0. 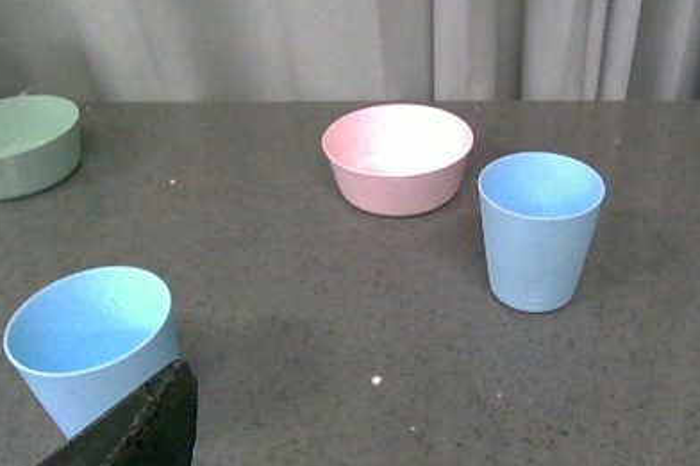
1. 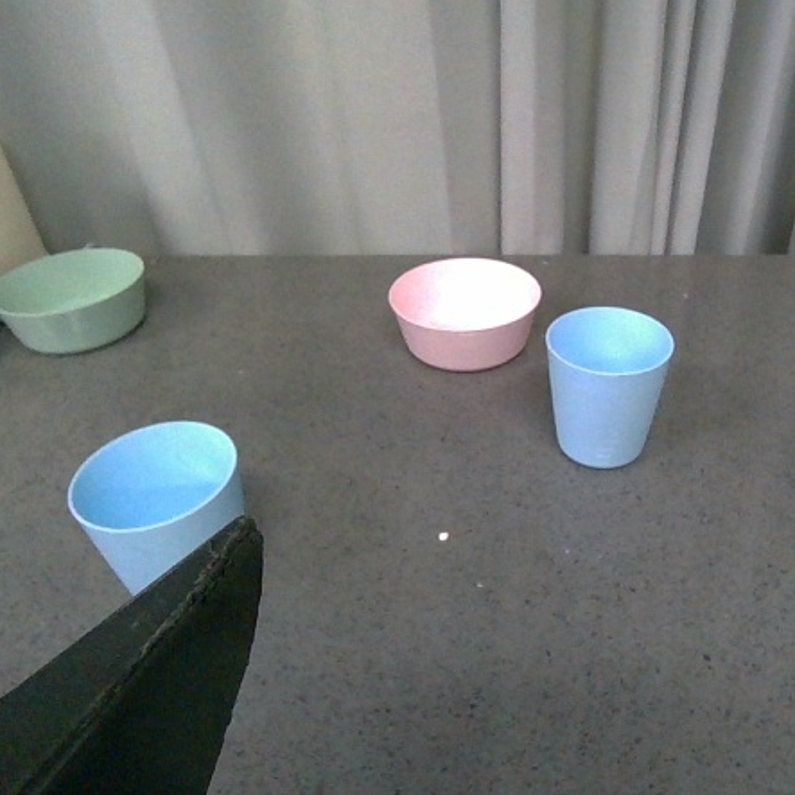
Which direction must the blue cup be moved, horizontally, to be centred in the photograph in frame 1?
left
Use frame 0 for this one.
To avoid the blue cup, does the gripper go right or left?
left
